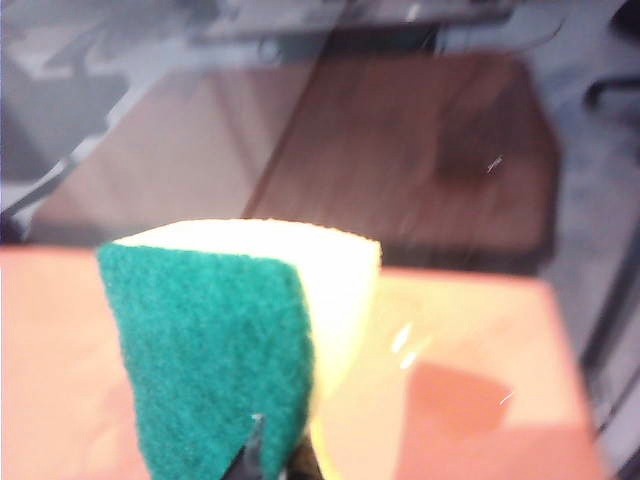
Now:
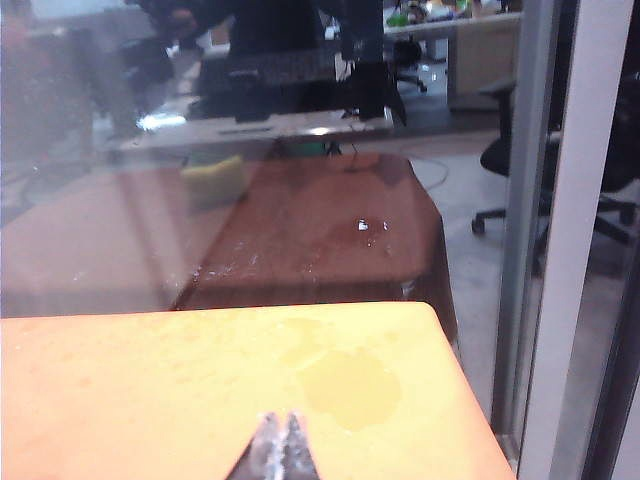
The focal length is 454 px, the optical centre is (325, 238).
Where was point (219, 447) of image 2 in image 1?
[334, 434]
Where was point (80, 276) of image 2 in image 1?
[189, 209]
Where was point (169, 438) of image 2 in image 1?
hidden
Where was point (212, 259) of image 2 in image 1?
[312, 199]
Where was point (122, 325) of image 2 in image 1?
hidden
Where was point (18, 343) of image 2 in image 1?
hidden
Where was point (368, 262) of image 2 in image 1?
[478, 220]
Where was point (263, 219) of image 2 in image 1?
[362, 146]
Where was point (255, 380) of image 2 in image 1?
[362, 363]
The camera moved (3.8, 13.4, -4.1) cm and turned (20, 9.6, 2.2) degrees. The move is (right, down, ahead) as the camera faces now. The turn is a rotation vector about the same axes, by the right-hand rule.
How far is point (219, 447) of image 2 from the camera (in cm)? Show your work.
Same point in image 1: (334, 434)
Lens distortion: small
Without the rotation = (334, 434) rotated by (-20, -9.6, -2.2) degrees = (262, 672)
Shift in y = 672 − 447 = 225 px
Pixels from centre = 672 − 238 = 434 px
Depth = (focal length × move down − pixels from centre × move ahead) ÷ shift = (454 × 13.4 − 434 × (-4.1)) ÷ 225 = (6083.6 − (-1779.4)) ÷ 225 = 7863 ÷ 225 = 34.9 cm
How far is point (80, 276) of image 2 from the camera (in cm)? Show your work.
Same point in image 1: (189, 209)
Lens distortion: small
Without the rotation = (189, 209) rotated by (-20, -9.6, -2.2) degrees = (94, 383)
Shift in y = 383 − 276 = 107 px
Pixels from centre = 383 − 238 = 145 px
Depth = (focal length × move down − pixels from centre × move ahead) ÷ shift = (454 × 13.4 − 145 × (-4.1)) ÷ 107 = (6083.6 − (-594.5)) ÷ 107 = 6678.1 ÷ 107 = 62.4 cm
